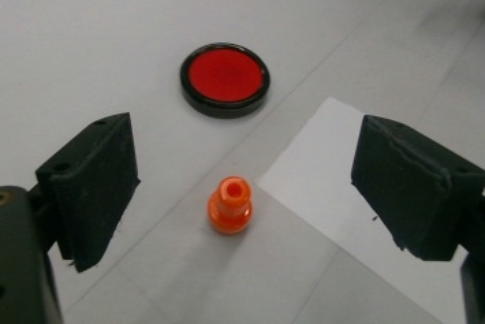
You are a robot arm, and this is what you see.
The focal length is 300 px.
The breadth of the red disc located at <226, 78> is about 5.5 cm.
The Euclidean distance from the orange knob located at <228, 204> to the red disc located at <226, 78> measures 11.1 cm.
From where the picture was taken, the red disc located at <226, 78> is about 22.2 cm away.
